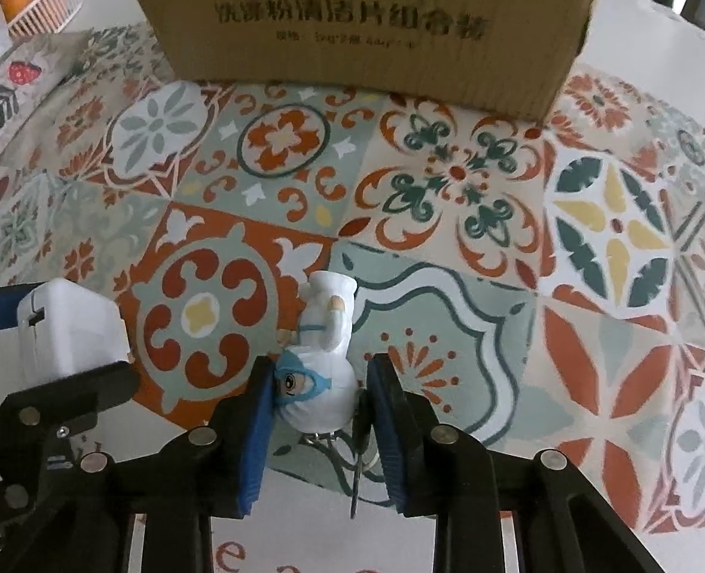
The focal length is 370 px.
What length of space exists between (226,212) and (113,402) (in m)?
0.102

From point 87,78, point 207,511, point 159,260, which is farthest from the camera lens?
point 87,78

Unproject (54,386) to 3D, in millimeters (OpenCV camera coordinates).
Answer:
(-92, 33, 84)

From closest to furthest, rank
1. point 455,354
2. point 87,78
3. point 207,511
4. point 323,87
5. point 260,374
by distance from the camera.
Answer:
point 207,511, point 260,374, point 455,354, point 323,87, point 87,78

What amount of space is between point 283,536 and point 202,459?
8.2 centimetres

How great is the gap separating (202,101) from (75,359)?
174mm

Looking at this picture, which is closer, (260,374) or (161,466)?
(161,466)

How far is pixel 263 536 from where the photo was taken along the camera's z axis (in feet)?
0.398

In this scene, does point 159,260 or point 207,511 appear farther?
point 159,260

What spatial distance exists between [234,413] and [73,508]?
0.048 metres

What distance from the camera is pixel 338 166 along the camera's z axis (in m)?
0.172

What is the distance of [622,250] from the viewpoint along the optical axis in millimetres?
150

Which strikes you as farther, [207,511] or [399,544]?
[399,544]

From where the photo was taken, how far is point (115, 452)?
0.438 feet

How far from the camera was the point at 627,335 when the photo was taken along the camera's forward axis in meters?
0.137

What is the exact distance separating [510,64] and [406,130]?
0.065 metres

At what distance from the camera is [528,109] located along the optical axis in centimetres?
16.2

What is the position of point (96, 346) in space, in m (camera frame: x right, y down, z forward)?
(-0.096, 0.024, 0.115)

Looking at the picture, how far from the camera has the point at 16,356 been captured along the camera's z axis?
0.151m

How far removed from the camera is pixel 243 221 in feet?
0.546

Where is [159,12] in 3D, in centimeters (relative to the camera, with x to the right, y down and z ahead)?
(-10.4, -15.3, 14.2)

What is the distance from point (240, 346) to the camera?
148mm

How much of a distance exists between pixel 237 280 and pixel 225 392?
49 millimetres
